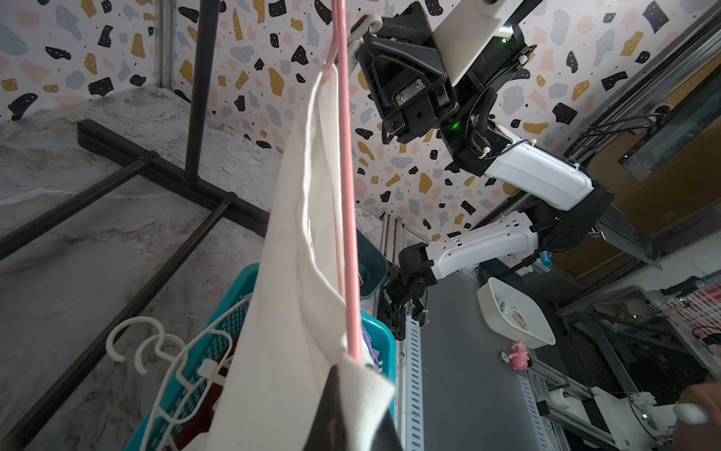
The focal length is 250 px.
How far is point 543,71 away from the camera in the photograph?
580mm

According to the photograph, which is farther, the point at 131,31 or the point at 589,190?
the point at 131,31

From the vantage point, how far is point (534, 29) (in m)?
0.54

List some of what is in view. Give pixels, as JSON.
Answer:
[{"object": "hanger wire", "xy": [345, 155]}]

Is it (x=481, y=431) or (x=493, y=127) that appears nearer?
(x=493, y=127)

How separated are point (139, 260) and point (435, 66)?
1.560ft

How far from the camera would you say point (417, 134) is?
256 millimetres

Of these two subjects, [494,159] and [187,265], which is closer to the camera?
[494,159]

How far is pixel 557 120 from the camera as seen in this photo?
0.63 m

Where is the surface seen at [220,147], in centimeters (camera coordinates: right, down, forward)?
(-34.7, -20.9, 64.5)

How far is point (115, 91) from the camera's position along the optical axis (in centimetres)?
58.3

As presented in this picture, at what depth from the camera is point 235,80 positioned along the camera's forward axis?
2.239ft

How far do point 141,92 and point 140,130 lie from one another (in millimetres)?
149

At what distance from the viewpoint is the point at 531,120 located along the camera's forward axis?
63.8 centimetres

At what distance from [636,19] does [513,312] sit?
736 mm

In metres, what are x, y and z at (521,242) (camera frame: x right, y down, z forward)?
(0.316, 0.014, 0.483)

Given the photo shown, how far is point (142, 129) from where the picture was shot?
21.89 inches

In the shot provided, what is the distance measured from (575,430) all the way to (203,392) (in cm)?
88.0
